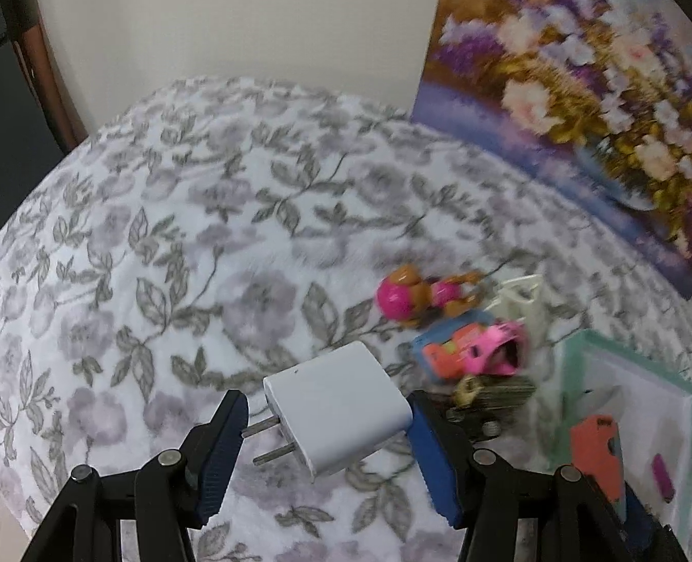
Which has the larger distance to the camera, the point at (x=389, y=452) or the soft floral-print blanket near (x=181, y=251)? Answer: soft floral-print blanket near (x=181, y=251)
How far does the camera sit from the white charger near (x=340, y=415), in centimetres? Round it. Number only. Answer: 10
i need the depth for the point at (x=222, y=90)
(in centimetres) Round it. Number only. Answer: 44
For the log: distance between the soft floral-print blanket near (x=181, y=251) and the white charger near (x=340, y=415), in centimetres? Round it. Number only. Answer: 22
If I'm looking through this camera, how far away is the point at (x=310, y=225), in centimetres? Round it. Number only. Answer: 28
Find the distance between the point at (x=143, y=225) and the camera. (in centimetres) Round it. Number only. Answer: 27
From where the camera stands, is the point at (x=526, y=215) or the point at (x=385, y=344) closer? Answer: point at (x=385, y=344)
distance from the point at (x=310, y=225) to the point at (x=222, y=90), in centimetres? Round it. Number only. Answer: 37
